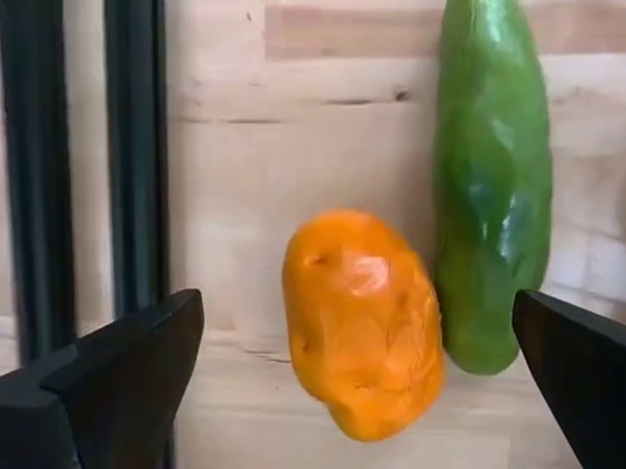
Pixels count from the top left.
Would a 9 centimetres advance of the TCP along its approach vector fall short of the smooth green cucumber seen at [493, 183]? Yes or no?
no
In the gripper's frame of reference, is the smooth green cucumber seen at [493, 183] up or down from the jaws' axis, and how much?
2.2 centimetres up
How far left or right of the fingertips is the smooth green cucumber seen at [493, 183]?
5.1 centimetres right
